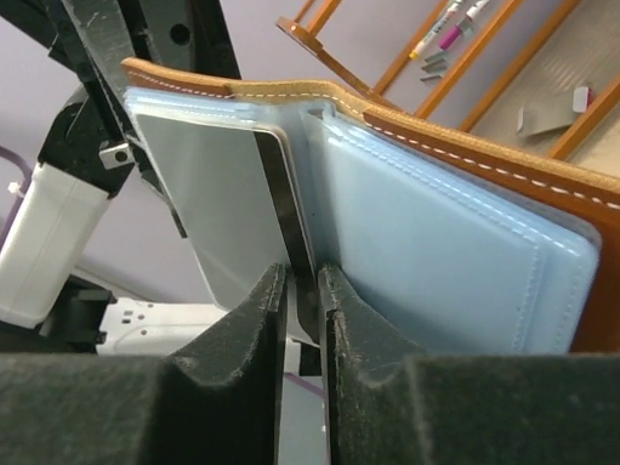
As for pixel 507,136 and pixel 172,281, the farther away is pixel 172,281.
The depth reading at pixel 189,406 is 0.043 metres.
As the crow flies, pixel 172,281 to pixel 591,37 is 0.683 metres.
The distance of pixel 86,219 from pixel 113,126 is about 0.140 metres.
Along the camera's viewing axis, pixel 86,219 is 0.360 metres out.
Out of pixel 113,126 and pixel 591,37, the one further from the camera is pixel 591,37.
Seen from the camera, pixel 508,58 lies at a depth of 0.641 metres.
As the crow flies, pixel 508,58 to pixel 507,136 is 0.128 metres.
